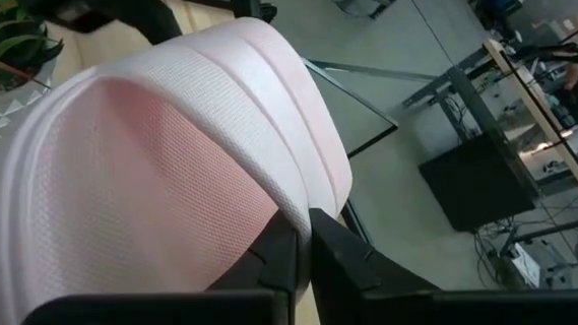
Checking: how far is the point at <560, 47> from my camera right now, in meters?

2.83

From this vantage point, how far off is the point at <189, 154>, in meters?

0.14

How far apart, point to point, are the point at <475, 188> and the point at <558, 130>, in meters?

0.70

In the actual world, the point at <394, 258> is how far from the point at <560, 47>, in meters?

2.34

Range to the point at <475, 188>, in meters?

2.60

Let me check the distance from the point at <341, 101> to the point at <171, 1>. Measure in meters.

2.16

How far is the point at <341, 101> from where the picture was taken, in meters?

2.65

